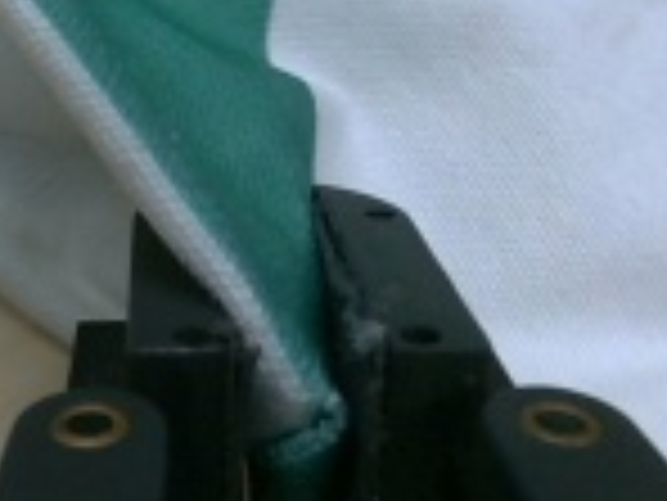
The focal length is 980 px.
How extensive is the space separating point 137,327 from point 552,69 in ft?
0.365

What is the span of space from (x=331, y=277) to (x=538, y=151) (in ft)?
0.259

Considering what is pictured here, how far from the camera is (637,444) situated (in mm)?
72

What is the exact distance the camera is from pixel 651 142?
16.6 cm

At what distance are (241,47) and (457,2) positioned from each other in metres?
0.039

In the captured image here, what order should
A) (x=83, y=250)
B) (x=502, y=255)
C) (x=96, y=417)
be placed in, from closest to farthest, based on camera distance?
(x=96, y=417) < (x=83, y=250) < (x=502, y=255)

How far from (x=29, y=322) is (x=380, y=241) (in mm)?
54

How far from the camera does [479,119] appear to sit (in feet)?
0.540

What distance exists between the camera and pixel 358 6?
0.553ft

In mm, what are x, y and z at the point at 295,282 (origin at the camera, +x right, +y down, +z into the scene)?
(-4, 3, 94)

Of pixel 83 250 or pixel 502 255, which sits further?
pixel 502 255

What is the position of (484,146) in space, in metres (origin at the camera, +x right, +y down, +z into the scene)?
(0.023, -0.017, 0.161)

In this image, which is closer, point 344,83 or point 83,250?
point 83,250

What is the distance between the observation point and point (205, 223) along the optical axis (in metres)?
0.089

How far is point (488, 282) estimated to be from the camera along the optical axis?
0.143m

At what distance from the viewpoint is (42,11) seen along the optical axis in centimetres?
9.2

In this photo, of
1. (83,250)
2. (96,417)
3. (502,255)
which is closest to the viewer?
(96,417)

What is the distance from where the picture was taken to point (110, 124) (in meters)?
0.089

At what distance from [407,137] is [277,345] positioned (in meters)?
0.081

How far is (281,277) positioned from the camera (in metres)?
0.093

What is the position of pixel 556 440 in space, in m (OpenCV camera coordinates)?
(0.015, 0.013, 0.072)
